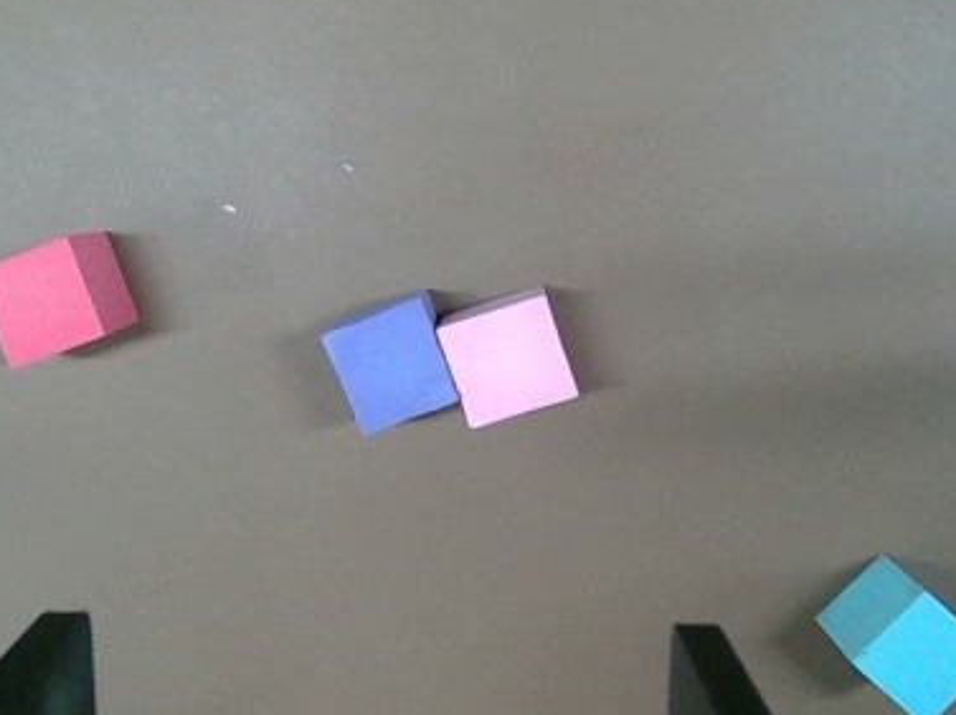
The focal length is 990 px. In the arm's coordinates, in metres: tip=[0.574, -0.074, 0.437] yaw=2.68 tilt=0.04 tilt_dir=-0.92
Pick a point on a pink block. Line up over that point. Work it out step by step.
Pink block: at (57, 300)
Going straight down, the gripper lands at: (449, 362)
Error right in the image ≈ -0.220 m
Error up in the image ≈ 0.038 m
Image right, in the arm's axes = (cos(yaw), sin(yaw)) = (cos(2.68), sin(2.68)) = (-0.895, 0.445)
Image up, in the arm's axes = (-sin(yaw), cos(yaw)) = (-0.445, -0.895)
Move = error right × image right + error up × image up = -0.220 × (-0.895, 0.445) + 0.038 × (-0.445, -0.895) = (0.180, -0.132) m
Target = tip + move = (0.574, -0.074) + (0.180, -0.132) = (0.754, -0.206) m
Length of the move = √(0.180² + (-0.132)²) = 0.223 m
Lined up to begin with (within 0.02 m)? 0.223 ≥ 0.02, so no
